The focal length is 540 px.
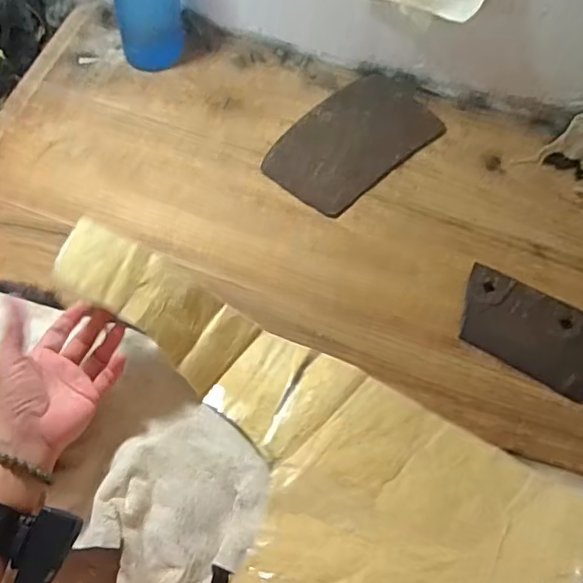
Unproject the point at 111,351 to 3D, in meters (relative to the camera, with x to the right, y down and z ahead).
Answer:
(-0.171, 0.059, 0.494)

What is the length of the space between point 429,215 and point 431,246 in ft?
0.142

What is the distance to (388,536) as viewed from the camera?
0.452 meters

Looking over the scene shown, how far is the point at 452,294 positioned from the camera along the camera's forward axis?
63.1 cm

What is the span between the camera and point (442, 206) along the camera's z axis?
70.0 centimetres

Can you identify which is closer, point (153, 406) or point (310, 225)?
point (153, 406)

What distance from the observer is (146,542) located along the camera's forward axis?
1.472 ft

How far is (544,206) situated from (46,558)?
648mm

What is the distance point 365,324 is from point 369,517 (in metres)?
0.218

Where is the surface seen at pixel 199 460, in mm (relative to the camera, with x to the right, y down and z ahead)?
(-90, 165, 497)

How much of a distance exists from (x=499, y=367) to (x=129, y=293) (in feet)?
1.260

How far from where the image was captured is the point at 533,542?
0.455 m

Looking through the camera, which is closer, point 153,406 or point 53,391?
point 53,391

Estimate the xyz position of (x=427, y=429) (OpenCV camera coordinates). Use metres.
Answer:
(0.129, 0.139, 0.533)

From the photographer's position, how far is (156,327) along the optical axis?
0.505m

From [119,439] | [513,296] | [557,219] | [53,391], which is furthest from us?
[557,219]

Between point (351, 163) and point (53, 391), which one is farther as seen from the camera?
point (351, 163)

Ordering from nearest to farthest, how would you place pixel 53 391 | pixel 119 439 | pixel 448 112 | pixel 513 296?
pixel 53 391
pixel 119 439
pixel 513 296
pixel 448 112

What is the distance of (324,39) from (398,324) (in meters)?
0.398

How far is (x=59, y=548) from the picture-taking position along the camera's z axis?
0.373 meters

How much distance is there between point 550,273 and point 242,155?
1.242 feet

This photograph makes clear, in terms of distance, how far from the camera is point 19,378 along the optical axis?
0.414 meters

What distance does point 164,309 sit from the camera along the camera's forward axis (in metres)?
0.515
